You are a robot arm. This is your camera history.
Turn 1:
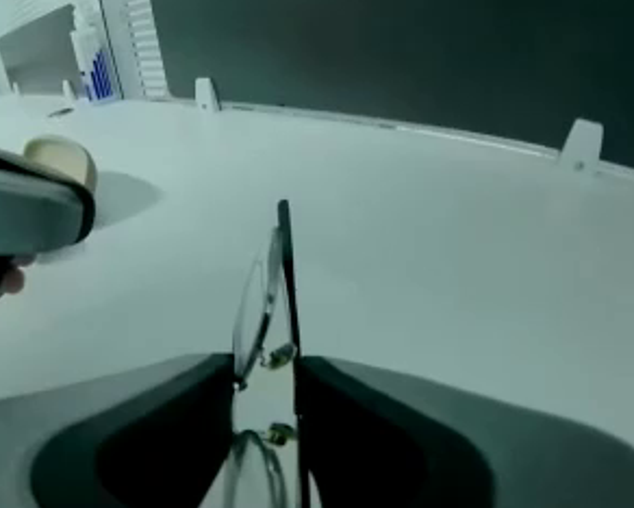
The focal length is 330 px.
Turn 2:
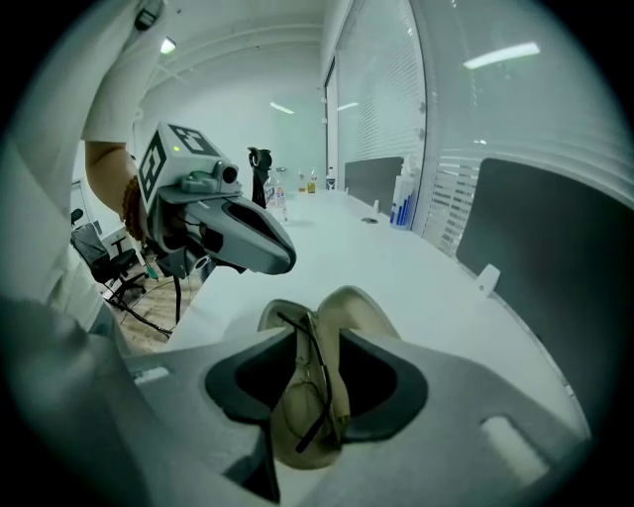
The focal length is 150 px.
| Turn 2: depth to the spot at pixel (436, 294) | 10 inches |
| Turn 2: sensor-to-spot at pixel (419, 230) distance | 18 inches |
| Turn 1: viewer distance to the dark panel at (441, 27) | 12 inches |
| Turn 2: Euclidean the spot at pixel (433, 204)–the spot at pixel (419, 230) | 4 inches |
